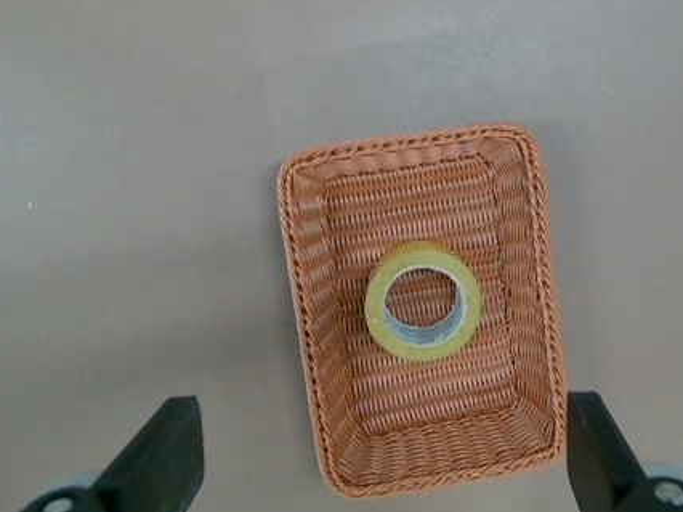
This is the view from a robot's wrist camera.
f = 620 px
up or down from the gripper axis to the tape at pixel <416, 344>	Down.
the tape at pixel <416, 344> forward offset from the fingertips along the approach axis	0.423 meters.
